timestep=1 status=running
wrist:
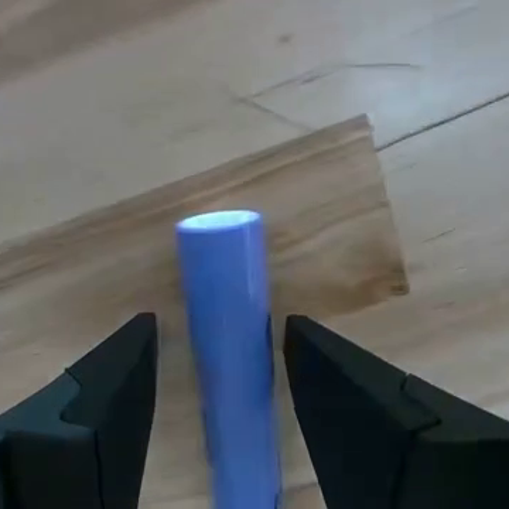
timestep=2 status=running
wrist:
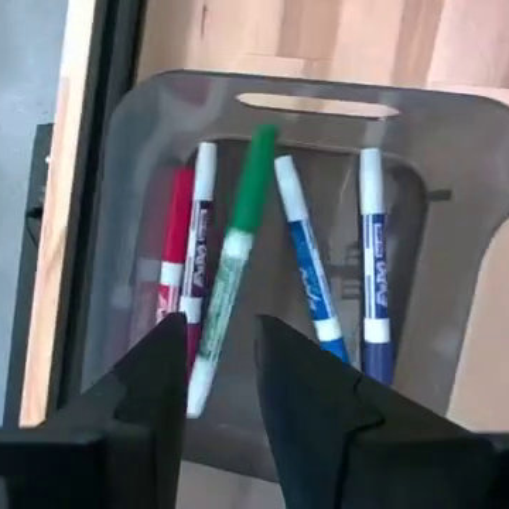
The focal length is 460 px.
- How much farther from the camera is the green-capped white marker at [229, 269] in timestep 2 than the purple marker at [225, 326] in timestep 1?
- 13 cm.
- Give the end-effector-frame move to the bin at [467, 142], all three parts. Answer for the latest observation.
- 11 cm right, 4 cm up and 11 cm forward.
